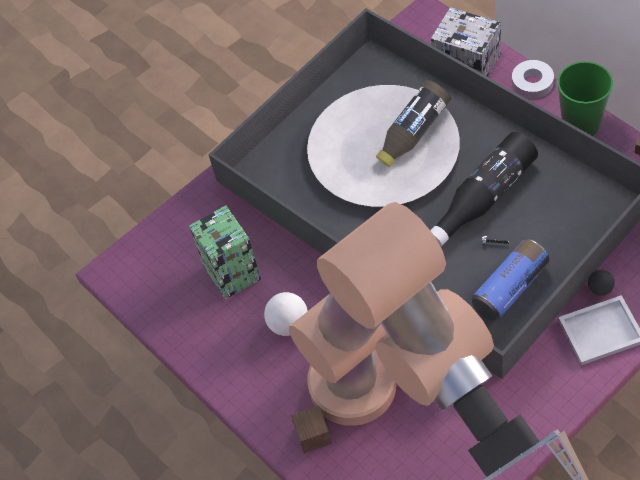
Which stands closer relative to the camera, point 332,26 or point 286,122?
point 286,122

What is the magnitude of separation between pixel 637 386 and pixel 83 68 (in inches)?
66.54

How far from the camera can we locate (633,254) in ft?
6.306

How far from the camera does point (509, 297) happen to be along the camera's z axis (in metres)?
1.855

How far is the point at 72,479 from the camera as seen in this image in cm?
269.9

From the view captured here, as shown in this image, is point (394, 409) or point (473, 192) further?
point (473, 192)

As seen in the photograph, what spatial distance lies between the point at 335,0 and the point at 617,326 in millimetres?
1773

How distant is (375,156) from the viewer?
2.073 metres

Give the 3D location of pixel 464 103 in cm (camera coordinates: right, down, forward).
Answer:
(24.8, -23.4, 211.8)

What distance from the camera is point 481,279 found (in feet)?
6.315

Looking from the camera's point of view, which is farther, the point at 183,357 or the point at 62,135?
the point at 62,135

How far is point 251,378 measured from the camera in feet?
6.166

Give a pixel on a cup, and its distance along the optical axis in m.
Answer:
(584, 88), 2.042 m

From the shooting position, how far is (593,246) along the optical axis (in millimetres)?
1935

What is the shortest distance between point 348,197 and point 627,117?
709mm

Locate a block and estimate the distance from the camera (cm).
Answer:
(311, 429), 177.4 cm

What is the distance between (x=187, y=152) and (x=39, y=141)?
404mm

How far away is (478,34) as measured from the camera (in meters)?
2.093

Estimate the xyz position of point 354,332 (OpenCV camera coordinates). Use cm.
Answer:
(4.3, 11.6, 155.3)
